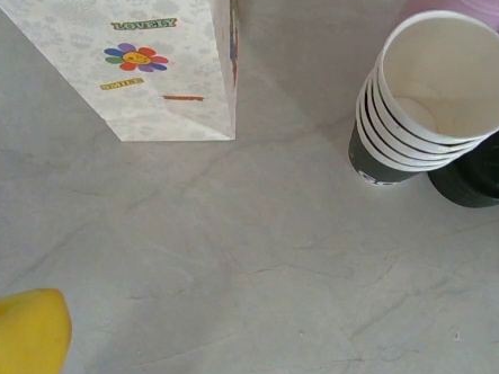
axial distance tip to the white paper bag @ (131, 19)	18.1 cm
the white paper bag @ (131, 19) L-R distance from jaws	left by 8.6 cm
Tool tip up/down in camera frame to the white paper bag @ (131, 19)	up
